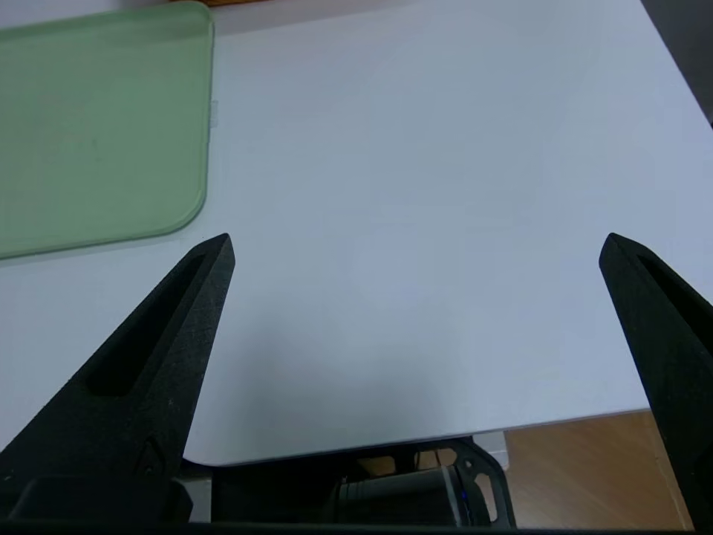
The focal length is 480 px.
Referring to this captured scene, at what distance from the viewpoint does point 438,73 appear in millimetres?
417

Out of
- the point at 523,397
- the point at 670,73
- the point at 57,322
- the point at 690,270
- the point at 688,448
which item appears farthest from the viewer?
the point at 670,73

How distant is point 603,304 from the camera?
0.311 m

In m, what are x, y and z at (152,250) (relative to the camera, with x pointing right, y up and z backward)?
(-0.153, 0.013, -0.366)

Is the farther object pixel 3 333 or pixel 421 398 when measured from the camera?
pixel 3 333

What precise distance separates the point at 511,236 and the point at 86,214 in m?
0.327

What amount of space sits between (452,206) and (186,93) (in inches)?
10.22

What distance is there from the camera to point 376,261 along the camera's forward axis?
343 millimetres

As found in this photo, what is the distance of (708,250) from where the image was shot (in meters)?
0.319

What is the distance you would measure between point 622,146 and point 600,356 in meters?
0.172

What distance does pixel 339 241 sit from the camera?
13.91 inches

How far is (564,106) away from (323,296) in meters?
0.250

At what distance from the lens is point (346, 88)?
1.375 ft

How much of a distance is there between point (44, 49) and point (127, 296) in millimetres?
300

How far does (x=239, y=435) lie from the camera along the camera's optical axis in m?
0.301

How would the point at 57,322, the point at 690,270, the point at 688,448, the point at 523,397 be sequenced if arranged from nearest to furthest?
the point at 688,448, the point at 523,397, the point at 690,270, the point at 57,322

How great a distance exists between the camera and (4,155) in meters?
0.422

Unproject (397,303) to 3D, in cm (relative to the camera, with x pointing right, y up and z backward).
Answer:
(2.8, -2.5, -32.7)

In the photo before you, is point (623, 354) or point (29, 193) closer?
point (623, 354)

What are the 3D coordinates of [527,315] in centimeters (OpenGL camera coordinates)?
(11.3, -3.2, -31.3)

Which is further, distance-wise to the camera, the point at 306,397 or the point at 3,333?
the point at 3,333

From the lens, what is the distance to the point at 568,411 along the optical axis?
285 millimetres

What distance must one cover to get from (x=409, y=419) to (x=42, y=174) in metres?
0.358
